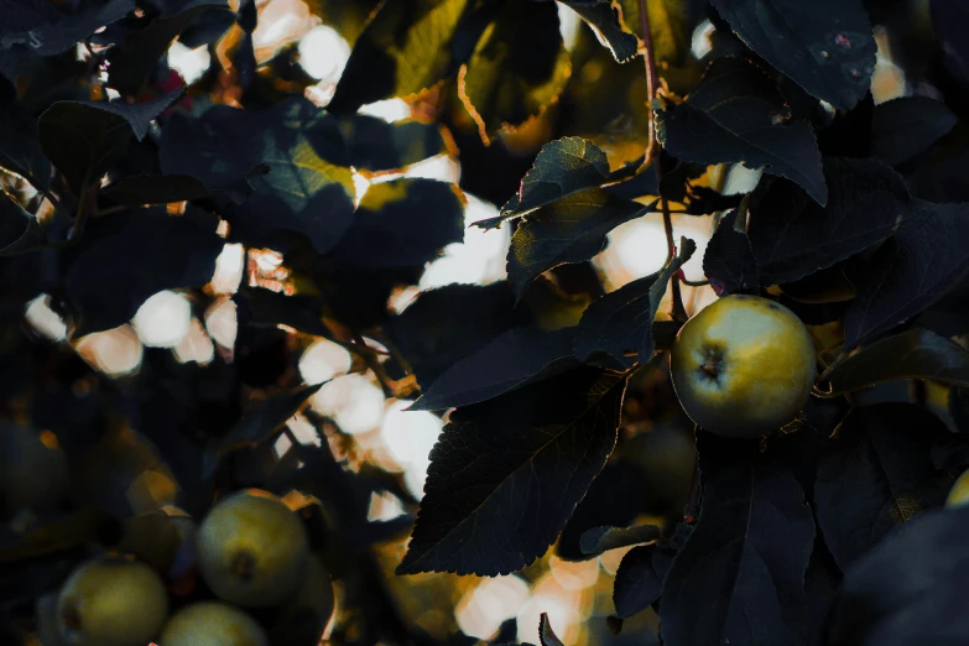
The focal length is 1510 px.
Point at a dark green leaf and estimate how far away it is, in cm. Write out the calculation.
Pixel: (514, 474)
Endpoints: (410, 573), (613, 373)
Span in the image = sqrt((613 - 410)^2 + (573 - 373)^2) = 285 px
True span: about 10.8 cm
Distance from the camera = focal length * true span / span in the image = 1510 * 10.8 / 285 = 57.2 cm
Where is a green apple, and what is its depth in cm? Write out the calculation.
Pixel: (743, 366)
Endpoints: (677, 394), (809, 338)
Span in the image = sqrt((809 - 677)^2 + (394 - 338)^2) = 143 px
True span: about 5.1 cm
Distance from the camera = focal length * true span / span in the image = 1510 * 5.1 / 143 = 53.9 cm
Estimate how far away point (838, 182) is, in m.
0.578
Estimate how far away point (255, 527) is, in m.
0.759
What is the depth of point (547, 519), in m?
0.568
